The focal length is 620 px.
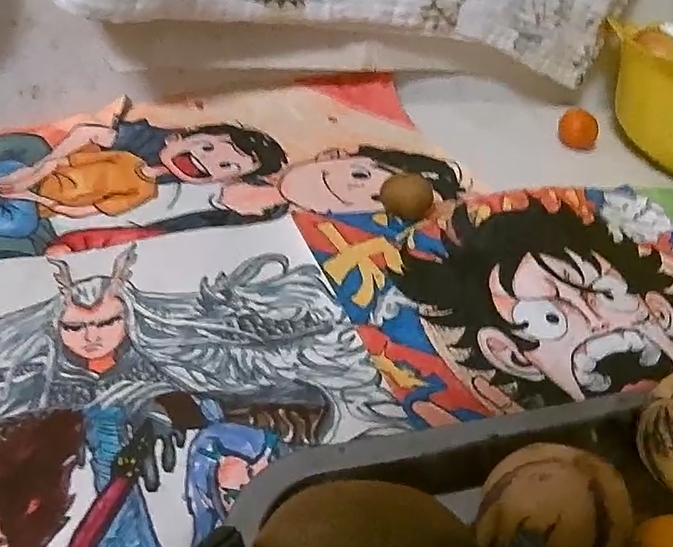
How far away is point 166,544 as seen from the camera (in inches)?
7.00

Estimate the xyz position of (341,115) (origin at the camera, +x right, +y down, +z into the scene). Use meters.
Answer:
(0.003, -0.119, 0.455)

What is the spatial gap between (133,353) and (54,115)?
0.789ft

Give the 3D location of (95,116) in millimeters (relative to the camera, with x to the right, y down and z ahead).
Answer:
(-171, -117, 409)

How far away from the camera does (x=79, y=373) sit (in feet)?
0.762

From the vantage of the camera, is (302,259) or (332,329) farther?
(302,259)

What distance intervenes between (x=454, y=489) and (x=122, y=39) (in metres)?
0.331

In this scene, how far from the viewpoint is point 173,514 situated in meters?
0.186

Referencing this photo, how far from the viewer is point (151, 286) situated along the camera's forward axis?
281 millimetres

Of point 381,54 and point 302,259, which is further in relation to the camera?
point 381,54

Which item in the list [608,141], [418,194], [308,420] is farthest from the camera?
[608,141]

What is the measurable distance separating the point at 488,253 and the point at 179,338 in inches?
6.87

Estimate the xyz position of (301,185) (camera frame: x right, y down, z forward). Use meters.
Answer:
(-0.021, -0.054, 0.375)

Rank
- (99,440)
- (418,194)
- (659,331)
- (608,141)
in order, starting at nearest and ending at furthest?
(99,440) → (659,331) → (418,194) → (608,141)

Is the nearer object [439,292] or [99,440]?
[99,440]

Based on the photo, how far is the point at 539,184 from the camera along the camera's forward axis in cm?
41.9

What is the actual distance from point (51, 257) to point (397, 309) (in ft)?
0.579

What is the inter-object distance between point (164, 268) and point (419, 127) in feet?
0.822

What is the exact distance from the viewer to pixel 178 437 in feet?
0.689

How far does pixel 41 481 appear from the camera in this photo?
0.604 ft

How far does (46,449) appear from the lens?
19.5cm

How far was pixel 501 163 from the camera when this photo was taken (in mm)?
436

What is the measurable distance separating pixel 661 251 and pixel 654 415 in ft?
0.690
